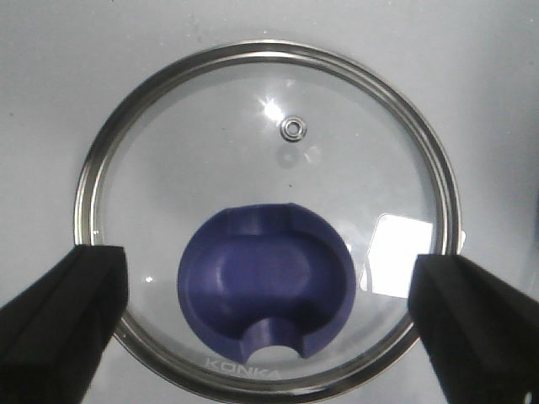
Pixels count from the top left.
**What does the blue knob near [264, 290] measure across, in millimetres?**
About 61 mm, judging by the image.

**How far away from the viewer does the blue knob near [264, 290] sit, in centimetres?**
About 15 cm from the camera.

